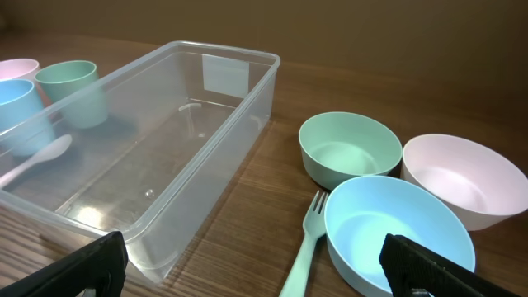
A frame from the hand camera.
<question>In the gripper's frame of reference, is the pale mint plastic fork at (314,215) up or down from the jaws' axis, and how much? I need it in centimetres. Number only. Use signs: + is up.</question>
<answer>-11.3</answer>
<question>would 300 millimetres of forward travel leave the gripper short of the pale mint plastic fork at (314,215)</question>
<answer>No.</answer>
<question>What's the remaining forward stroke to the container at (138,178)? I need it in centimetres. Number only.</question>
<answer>21.0</answer>
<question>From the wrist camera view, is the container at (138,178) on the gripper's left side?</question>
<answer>Yes.</answer>
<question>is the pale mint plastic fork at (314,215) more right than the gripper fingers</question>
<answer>Yes.</answer>
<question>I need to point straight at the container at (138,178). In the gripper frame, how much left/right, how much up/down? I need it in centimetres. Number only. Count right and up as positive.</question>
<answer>-15.4, -10.0</answer>
